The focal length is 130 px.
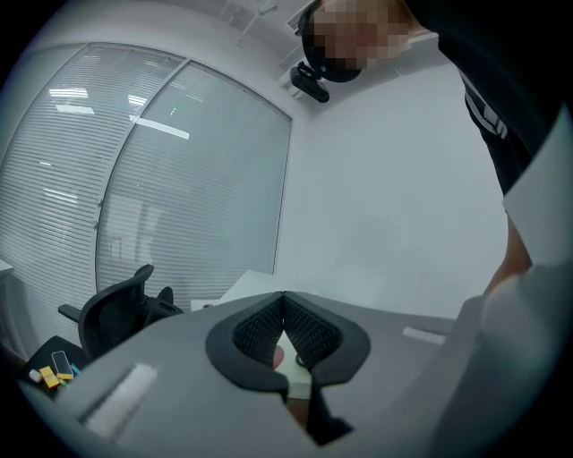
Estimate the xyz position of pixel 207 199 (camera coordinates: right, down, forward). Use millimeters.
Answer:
(-450, -166, 704)

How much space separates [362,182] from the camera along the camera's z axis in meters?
0.86

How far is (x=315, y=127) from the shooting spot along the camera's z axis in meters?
1.26

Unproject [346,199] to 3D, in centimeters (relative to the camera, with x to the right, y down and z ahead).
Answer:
(45.5, -22.1, 93.9)

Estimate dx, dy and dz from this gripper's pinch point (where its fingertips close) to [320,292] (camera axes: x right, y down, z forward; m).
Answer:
(0.266, 0.439, 0.862)

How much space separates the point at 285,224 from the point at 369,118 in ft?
3.80

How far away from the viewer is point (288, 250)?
1120 mm

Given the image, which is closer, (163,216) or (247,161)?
(163,216)

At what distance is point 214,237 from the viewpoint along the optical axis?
73.7 centimetres

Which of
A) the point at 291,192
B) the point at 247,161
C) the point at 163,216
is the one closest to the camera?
the point at 163,216

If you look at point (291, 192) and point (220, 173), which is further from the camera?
point (291, 192)

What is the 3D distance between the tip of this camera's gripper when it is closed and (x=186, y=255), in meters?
0.76

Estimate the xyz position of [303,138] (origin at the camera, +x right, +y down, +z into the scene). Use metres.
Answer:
(0.184, -0.956, 1.259)

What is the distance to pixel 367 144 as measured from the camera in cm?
84.5

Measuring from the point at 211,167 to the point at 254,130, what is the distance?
48.6 centimetres

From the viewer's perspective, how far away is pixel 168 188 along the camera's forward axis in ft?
1.84

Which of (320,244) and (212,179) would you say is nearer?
(212,179)

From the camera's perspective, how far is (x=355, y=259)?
830 millimetres

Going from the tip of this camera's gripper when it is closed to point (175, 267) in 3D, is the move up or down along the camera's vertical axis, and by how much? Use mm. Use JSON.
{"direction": "down", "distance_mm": 155}

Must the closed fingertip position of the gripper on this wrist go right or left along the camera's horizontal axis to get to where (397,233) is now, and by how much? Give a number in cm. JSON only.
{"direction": "right", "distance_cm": 65.4}

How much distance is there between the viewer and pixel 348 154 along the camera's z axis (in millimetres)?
960

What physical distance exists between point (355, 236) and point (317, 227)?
33.1 cm

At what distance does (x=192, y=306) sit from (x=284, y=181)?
108.2cm

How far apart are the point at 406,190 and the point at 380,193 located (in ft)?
0.54

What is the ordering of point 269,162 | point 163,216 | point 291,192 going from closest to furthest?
1. point 163,216
2. point 269,162
3. point 291,192

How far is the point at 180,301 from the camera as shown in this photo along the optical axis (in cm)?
58.4

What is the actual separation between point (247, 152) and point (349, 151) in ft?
2.63
